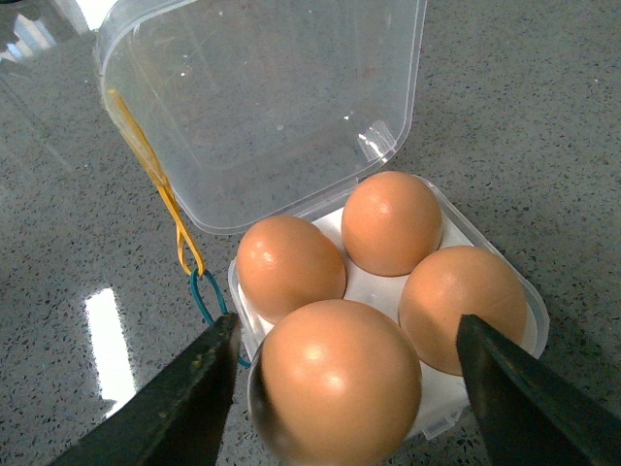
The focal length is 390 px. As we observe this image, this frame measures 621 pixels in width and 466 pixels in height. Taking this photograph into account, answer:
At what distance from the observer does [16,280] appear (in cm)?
23.9

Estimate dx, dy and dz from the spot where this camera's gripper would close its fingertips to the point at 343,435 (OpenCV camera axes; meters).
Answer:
(-0.001, 0.019, -0.020)

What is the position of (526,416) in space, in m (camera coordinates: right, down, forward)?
(0.041, 0.034, 0.073)

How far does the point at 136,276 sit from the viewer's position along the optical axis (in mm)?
222

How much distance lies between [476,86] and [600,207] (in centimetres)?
12.1

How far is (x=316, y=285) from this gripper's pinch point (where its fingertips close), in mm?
42

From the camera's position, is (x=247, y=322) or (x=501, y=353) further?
(x=247, y=322)

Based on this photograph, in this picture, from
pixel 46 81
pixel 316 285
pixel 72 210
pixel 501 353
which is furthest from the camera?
pixel 46 81

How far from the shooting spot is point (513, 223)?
0.636 feet

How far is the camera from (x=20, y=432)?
180 millimetres

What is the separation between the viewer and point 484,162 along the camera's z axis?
0.730 feet

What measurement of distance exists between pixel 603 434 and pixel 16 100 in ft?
1.69

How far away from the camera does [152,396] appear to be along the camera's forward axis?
6.8cm

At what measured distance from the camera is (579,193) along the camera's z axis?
0.20 m

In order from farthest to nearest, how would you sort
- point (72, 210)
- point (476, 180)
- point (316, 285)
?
point (72, 210) → point (476, 180) → point (316, 285)

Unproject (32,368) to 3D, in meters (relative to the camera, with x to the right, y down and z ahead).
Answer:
(-0.145, 0.068, 0.199)

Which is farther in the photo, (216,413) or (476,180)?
(476,180)

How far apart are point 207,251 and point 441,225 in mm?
134

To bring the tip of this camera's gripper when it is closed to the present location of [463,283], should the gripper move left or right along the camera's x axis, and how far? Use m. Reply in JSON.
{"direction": "right", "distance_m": 0.038}

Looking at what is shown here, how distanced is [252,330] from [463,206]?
0.426 feet

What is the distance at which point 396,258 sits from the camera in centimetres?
14.6

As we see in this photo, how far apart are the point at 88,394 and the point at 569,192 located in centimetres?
26.0

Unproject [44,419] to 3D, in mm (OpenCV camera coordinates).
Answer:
(-126, 86, 181)

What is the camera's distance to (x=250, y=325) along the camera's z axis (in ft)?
0.51

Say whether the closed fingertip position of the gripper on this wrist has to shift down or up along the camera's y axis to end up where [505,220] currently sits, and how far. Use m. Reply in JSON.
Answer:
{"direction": "up", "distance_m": 0.031}

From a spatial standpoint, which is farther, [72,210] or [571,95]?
[72,210]

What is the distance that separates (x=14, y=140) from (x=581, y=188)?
1.448 feet
